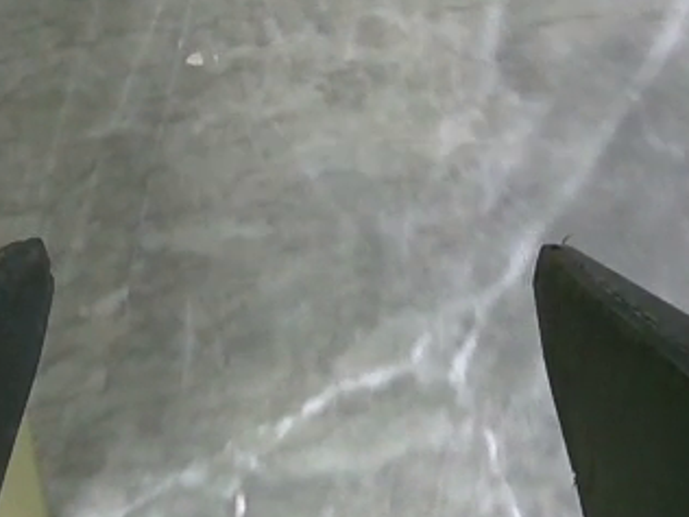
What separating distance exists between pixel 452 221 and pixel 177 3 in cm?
11.8

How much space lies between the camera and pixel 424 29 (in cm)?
28.2

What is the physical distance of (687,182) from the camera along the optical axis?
30.8cm

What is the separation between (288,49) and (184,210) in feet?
0.208

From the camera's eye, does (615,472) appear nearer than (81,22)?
Yes

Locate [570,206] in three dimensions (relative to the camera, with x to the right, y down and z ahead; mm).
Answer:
(79, -19, 303)

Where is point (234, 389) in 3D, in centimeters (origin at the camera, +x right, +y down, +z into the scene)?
(-3.8, 4.4, 29.7)

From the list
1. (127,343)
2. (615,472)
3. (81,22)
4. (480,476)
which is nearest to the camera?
(615,472)

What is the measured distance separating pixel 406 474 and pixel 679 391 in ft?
0.748

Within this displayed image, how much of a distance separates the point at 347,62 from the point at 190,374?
11.7cm

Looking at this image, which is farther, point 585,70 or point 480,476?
point 480,476

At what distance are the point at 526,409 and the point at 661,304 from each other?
20.4cm

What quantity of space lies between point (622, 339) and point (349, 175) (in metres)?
0.186

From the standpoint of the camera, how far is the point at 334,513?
31.2 centimetres

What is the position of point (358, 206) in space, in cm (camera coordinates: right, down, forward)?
(0.5, -1.8, 29.1)

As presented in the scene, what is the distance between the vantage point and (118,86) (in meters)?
0.271

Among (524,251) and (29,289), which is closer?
(29,289)

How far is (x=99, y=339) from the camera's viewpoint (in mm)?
286

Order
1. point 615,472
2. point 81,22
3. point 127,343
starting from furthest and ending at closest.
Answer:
point 127,343
point 81,22
point 615,472

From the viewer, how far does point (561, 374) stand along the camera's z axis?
5.45 inches

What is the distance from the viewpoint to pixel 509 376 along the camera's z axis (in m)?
0.312

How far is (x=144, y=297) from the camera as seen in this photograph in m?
0.286

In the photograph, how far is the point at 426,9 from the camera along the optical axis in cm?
28.1
